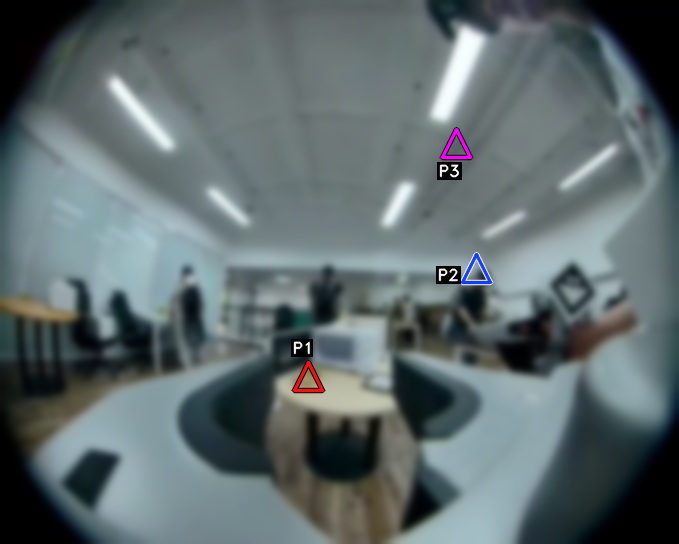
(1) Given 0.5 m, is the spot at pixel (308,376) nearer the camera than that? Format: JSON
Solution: {"value": false}
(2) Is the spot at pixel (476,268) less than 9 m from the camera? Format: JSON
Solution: {"value": true}
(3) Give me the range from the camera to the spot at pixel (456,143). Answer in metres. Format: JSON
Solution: {"value_m": 1.94}
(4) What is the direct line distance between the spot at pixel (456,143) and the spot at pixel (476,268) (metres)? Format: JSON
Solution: {"value_m": 3.95}
